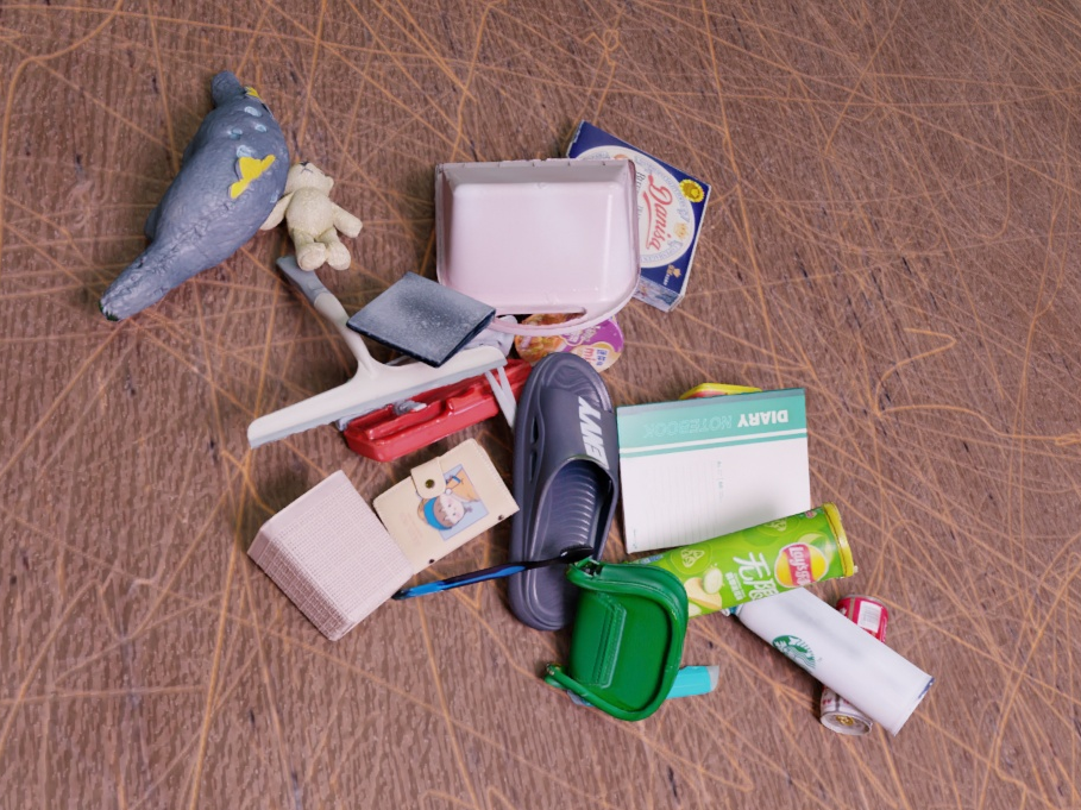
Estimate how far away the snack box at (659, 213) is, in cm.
126.7
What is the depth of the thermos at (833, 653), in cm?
105.8
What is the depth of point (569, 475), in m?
0.985
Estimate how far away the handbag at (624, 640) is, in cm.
97.9
